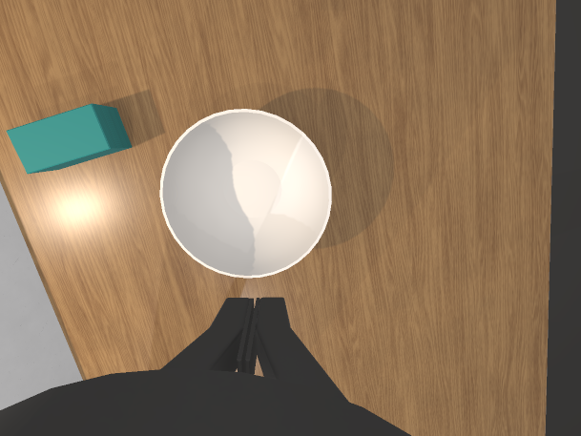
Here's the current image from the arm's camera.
(1) How far does the camera sit from the block seen at x=70, y=138, in meters? Round it. Digits only.
Solution: 0.32
(2) Measure the bowl seen at x=245, y=193 to the point at x=147, y=173, straight line. (in meters) Round it. Digits only.
Solution: 0.13
(3) How far apart, point to point, are the point at x=293, y=221 and the block seen at x=70, y=138, in meters? Round it. Digits only.
Solution: 0.26
